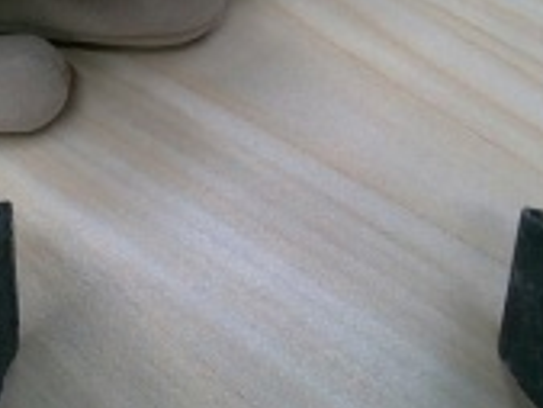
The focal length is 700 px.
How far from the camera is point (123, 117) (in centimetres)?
12.5

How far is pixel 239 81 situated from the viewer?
0.431 ft

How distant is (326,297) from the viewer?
0.113 m

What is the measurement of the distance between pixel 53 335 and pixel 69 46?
0.058 meters

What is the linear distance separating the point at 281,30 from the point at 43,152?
0.172 ft

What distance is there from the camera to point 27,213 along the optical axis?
0.114 metres

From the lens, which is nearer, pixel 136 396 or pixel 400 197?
pixel 136 396

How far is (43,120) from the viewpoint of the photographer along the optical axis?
0.120 metres

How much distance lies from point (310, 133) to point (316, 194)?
0.013 meters

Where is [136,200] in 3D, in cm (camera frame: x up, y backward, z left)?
(0.1, -11.7, 2.3)

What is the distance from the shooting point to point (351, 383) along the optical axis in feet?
0.350

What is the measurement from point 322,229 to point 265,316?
1.8 centimetres

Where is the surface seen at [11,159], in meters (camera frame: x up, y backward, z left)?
(0.008, -0.118, 0.046)

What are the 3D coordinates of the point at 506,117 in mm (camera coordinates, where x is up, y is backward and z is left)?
(16, -133, -42)

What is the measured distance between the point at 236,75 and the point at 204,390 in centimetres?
5.9

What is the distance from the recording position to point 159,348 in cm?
10.6

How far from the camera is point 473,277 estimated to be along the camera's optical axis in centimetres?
11.7

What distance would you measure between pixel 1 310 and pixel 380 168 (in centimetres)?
7.0

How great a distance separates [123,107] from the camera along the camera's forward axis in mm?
126
